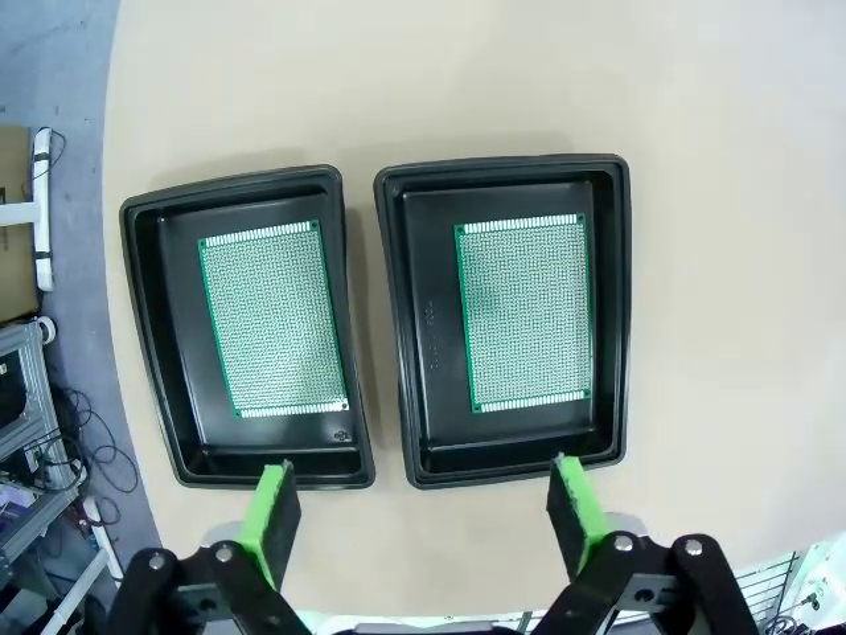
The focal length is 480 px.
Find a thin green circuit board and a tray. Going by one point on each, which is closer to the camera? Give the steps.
Thin green circuit board: pixel (524, 278), depth ≈ 27.8 cm
Tray: pixel (454, 446), depth ≈ 30.6 cm
Comparison: 27.8 < 30.6
Closer to the camera: thin green circuit board
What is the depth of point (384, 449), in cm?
30.9
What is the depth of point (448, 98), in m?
0.255
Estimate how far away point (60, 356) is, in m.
1.204
